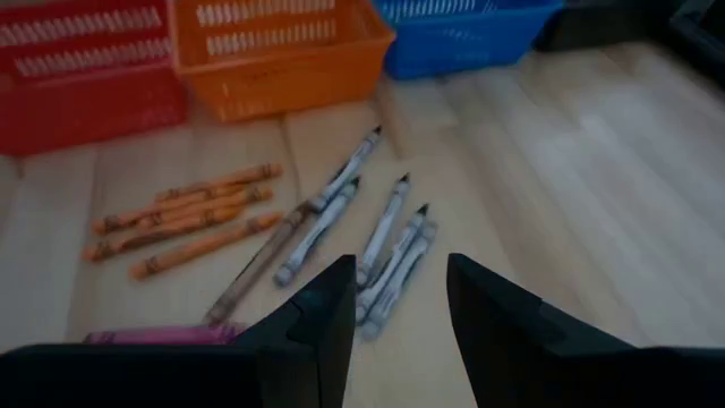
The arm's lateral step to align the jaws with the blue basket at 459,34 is 63 millimetres right.
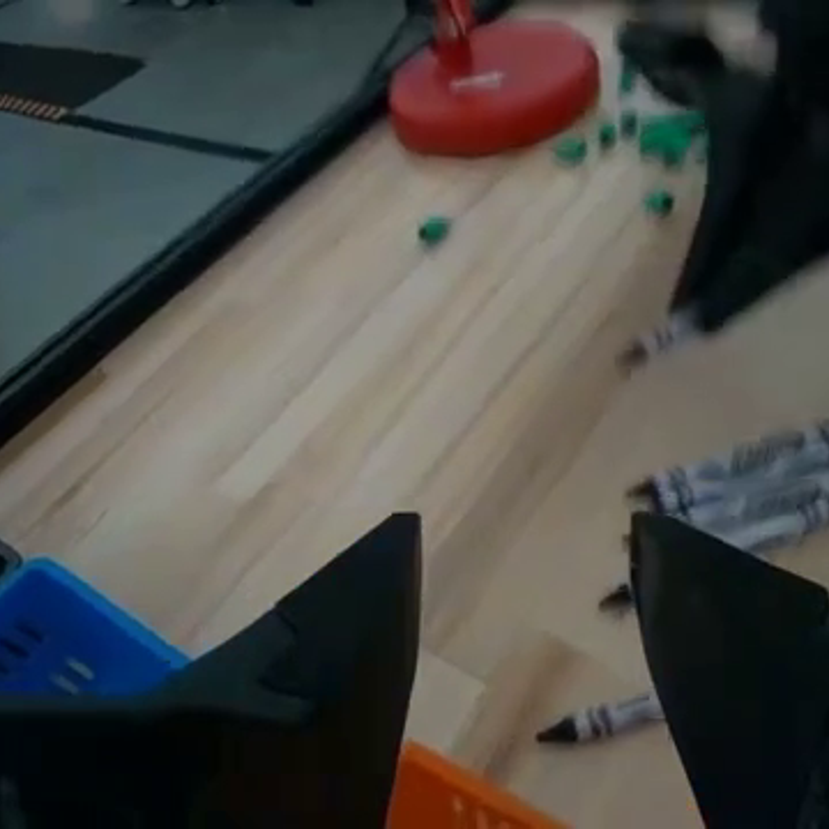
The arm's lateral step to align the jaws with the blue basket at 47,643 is 161 millimetres left.
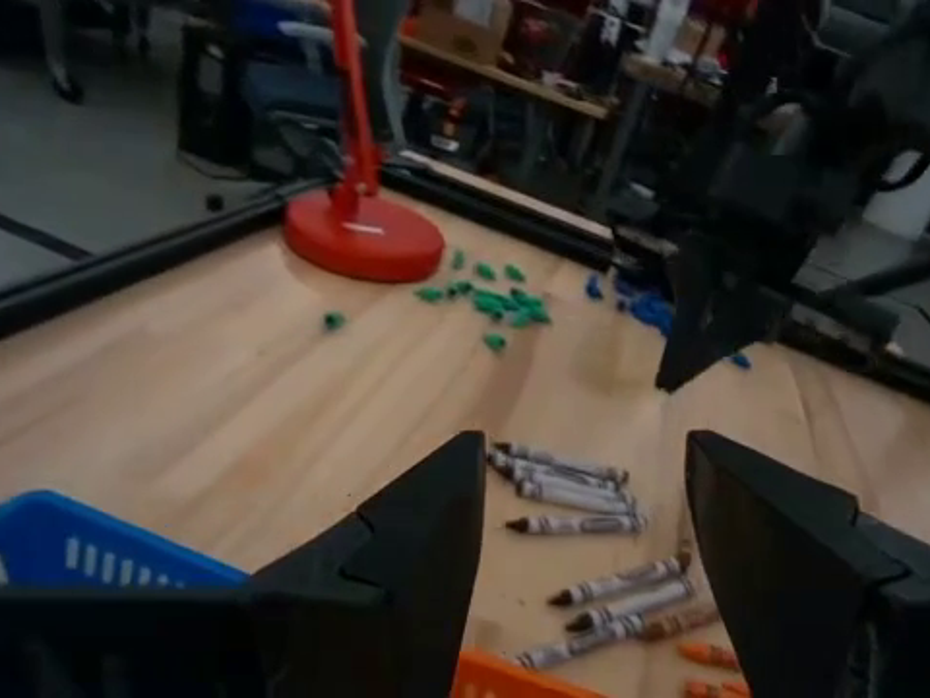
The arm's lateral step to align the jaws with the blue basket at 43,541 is 179 millimetres left.
